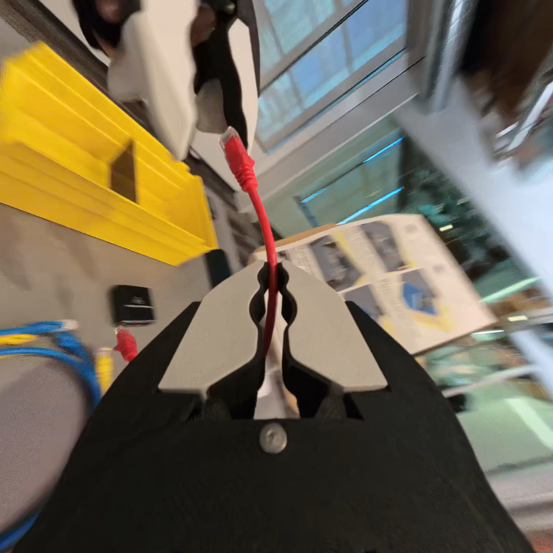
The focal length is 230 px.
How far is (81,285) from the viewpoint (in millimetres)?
301

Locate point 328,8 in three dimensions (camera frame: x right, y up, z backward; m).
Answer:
(0.513, 2.627, -2.277)

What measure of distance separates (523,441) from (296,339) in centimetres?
469.5

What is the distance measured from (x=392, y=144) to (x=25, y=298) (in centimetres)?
506.6

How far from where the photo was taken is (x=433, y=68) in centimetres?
238.7

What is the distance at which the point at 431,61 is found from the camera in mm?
2338

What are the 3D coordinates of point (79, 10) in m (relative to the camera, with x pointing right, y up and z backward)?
(-0.112, 0.151, -0.132)

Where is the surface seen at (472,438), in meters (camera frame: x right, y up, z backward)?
(2.740, -2.272, -3.249)

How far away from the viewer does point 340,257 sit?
0.47m

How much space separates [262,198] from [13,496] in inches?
140.02

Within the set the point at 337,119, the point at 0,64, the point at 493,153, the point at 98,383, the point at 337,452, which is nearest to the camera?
the point at 337,452

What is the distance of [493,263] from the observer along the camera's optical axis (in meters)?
3.52

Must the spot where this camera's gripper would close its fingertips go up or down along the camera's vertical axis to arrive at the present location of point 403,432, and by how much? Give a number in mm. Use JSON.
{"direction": "down", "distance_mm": 43}

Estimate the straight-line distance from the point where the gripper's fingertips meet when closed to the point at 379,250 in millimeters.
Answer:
400

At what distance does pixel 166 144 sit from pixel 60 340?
25.1 cm

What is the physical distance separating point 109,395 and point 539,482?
4.53 metres

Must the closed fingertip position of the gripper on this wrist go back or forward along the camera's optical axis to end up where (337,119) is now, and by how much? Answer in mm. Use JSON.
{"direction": "forward", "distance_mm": 3080}

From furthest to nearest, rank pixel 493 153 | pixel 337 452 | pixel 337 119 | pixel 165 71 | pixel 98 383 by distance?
pixel 337 119 → pixel 493 153 → pixel 98 383 → pixel 165 71 → pixel 337 452

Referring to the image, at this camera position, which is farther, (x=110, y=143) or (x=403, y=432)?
(x=110, y=143)

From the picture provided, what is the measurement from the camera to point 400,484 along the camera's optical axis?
1.72 inches

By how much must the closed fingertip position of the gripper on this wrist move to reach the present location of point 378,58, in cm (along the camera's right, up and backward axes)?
(124.6, 264.6, -267.5)

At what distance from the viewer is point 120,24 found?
11.7cm

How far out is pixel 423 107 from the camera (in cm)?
280.2

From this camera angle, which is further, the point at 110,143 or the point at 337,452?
the point at 110,143

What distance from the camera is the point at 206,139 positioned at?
9.411 ft

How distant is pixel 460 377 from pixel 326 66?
15.478 feet

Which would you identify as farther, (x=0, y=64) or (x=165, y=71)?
(x=0, y=64)
